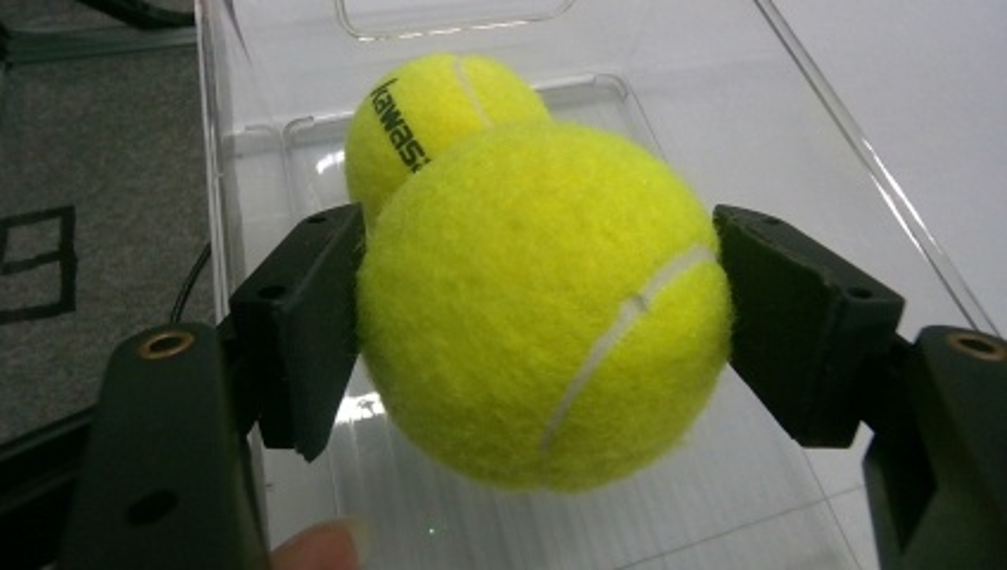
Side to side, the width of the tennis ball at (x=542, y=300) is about 67 mm.
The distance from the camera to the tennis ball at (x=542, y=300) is 79 mm.
